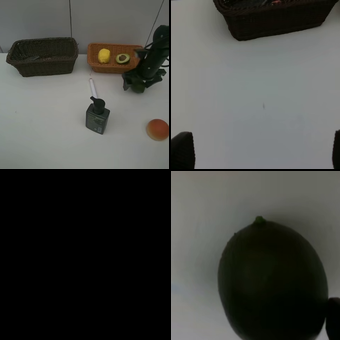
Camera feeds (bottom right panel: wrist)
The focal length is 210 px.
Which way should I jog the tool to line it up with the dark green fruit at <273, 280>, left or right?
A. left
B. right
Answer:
B
